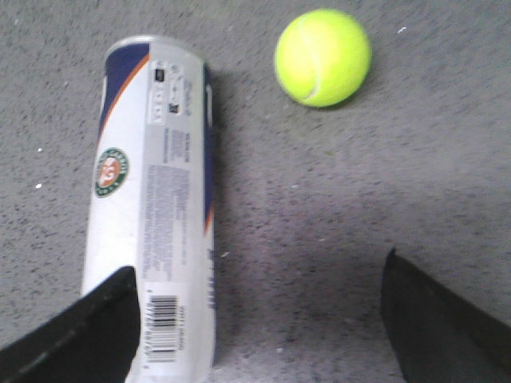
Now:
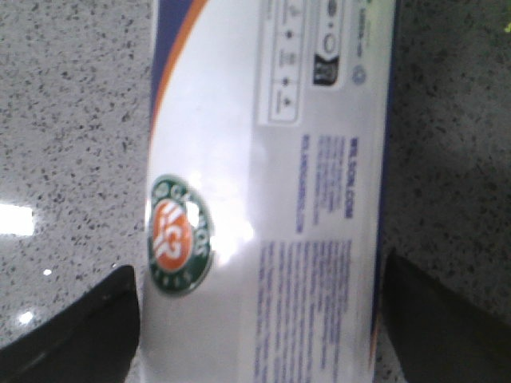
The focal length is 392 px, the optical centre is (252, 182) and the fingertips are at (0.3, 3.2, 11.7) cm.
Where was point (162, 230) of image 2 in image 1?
[104, 171]
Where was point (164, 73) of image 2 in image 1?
[109, 108]
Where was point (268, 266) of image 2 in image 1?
[151, 174]
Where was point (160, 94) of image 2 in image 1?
[106, 116]
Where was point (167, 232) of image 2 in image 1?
[107, 170]
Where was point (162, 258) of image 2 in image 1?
[103, 181]
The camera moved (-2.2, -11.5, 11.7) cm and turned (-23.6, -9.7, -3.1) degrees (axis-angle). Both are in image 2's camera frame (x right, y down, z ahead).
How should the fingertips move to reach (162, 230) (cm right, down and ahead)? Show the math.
Same point in image 1: (104, 171)
Lens distortion: small
Corrected for the turn = (104, 171) rotated by (23.6, 9.7, 3.1) degrees = (171, -5)
Disparity in y = -5 - 230 = -235 px
Pixels from centre = -5 - 182 = -187 px
Depth = (focal length * move down - pixels from centre * move ahead) / disparity = (392 * (-11.5) - (-187) * 11.7) / (-235) = (-4508 - (-2187.9)) / (-235) = -2320.1 / (-235) = 9.9 cm
Right of the camera = (x - centre x) * depth / focal length = (162 - 252) * 9.9 / 392 = -2.3 cm
Down from the camera = (y - centre y) * depth / focal length = (230 - 182) * 9.9 / 392 = 1.2 cm
Offset = (right, down, depth) - fingertips = (-2.3, 1.2, 9.9) - (0.3, 3.2, 11.7) = (-2.6, -2.0, -1.8) cm
Between the fingers? no
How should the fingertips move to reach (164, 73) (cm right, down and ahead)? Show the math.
Same point in image 1: (109, 108)
Lens distortion: small
Corrected for the turn = (109, 108) rotated by (23.6, 9.7, 3.1) degrees = (172, -84)
Disparity in y = -84 - 73 = -157 px
Pixels from centre = -84 - 182 = -266 px
Depth = (focal length * move down - pixels from centre * move ahead) / disparity = (392 * (-11.5) - (-266) * 11.7) / (-157) = (-4508 - (-3112.2)) / (-157) = -1395.8 / (-157) = 8.9 cm
Right of the camera = (x - centre x) * depth / focal length = (164 - 252) * 8.9 / 392 = -2.0 cm
Down from the camera = (y - centre y) * depth / focal length = (73 - 182) * 8.9 / 392 = -2.5 cm
Offset = (right, down, depth) - fingertips = (-2.0, -2.5, 8.9) - (0.3, 3.2, 11.7) = (-2.3, -5.7, -2.8) cm
Between the fingers? no
